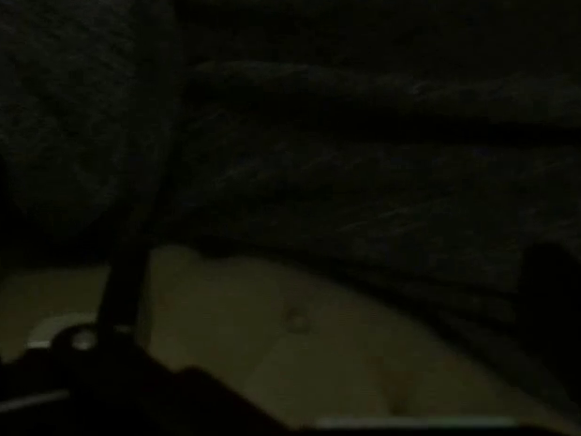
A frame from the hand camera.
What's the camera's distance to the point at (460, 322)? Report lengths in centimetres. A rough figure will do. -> Somewhere near 69cm.
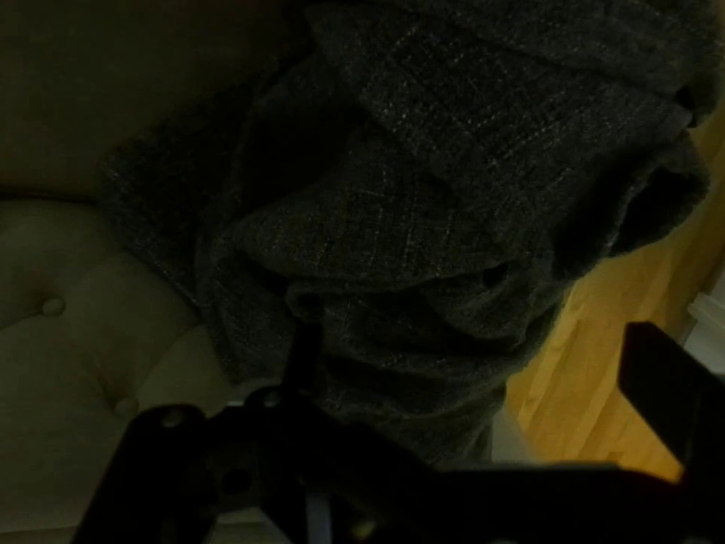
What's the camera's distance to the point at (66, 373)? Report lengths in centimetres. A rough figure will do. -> Somewhere near 51cm.
